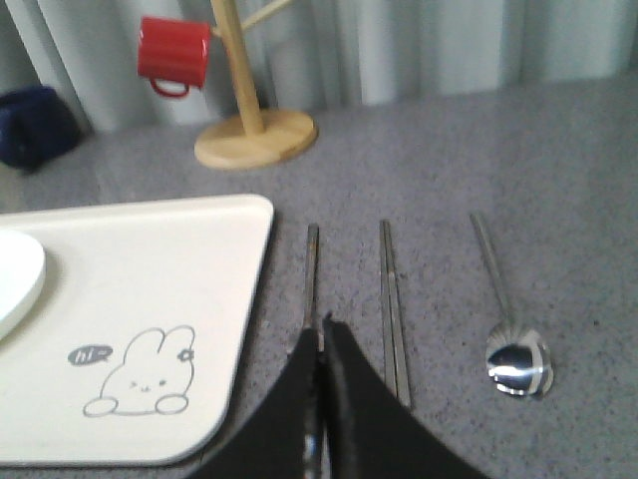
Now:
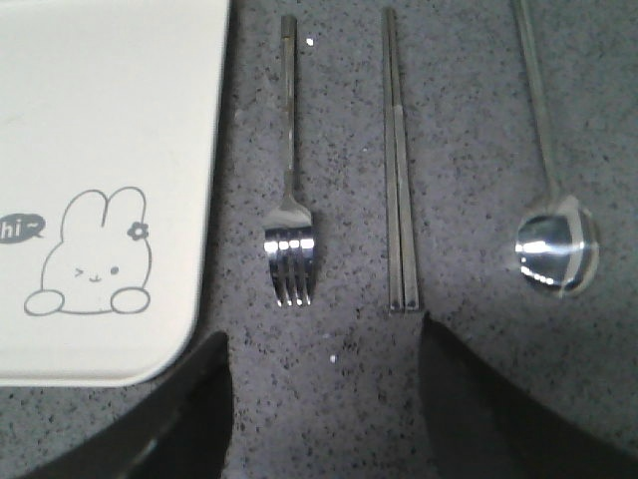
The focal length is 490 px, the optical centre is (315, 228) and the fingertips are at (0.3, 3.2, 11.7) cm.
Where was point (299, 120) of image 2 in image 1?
[318, 283]
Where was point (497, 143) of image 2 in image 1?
[467, 296]
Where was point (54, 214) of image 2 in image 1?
[121, 344]
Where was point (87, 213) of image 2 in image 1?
[147, 343]
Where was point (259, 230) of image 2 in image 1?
[282, 354]
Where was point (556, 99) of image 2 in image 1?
[509, 270]
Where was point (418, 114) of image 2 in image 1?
[406, 279]
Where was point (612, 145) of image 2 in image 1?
[555, 297]
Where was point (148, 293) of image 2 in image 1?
[187, 399]
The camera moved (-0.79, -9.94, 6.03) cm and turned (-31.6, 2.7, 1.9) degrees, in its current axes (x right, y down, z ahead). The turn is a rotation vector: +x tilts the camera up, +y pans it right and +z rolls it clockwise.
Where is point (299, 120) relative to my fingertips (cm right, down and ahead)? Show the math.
In image 1: (318, 283)
Lens distortion: small
Corrected for the turn = (318, 283) rotated by (31.6, -2.7, -1.9) degrees = (291, -2)
Disparity in y = -2 - 120 = -122 px
Pixels from centre = -2 - 228 = -230 px
Depth = (focal length × move down - pixels from centre × move ahead) / disparity = (490 × (-9.94) - (-230) × 6.03) / (-122) = (-4870.6 - (-1386.9)) / (-122) = -3483.7 / (-122) = 28.6 cm
Right of the camera = (x - centre x) × depth / focal length = (299 - 315) × 28.6 / 490 = -0.9 cm
Down from the camera = (y - centre y) × depth / focal length = (120 - 228) × 28.6 / 490 = -6.3 cm
From the fingertips = (right, down, depth) - fingertips = (-0.9, -6.3, 28.6) - (0.3, 3.2, 11.7) = (-1.2, -9.5, 16.9) cm
Between the fingers? no
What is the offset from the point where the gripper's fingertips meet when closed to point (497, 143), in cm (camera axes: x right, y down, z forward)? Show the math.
In image 1: (467, 296)
Lens distortion: small
Corrected for the turn = (467, 296) rotated by (31.6, -2.7, -1.9) degrees = (451, 9)
Disparity in y = 9 - 143 = -134 px
Pixels from centre = 9 - 228 = -219 px
Depth = (focal length × move down - pixels from centre × move ahead) / disparity = (490 × (-9.94) - (-219) × 6.03) / (-134) = (-4870.6 - (-1320.57)) / (-134) = -3550.03 / (-134) = 26.5 cm
Right of the camera = (x - centre x) × depth / focal length = (497 - 315) × 26.5 / 490 = 9.8 cm
Down from the camera = (y - centre y) × depth / focal length = (143 - 228) × 26.5 / 490 = -4.6 cm
From the fingertips = (right, down, depth) - fingertips = (9.8, -4.6, 26.5) - (0.3, 3.2, 11.7) = (9.5, -7.8, 14.8) cm
Between the fingers? no
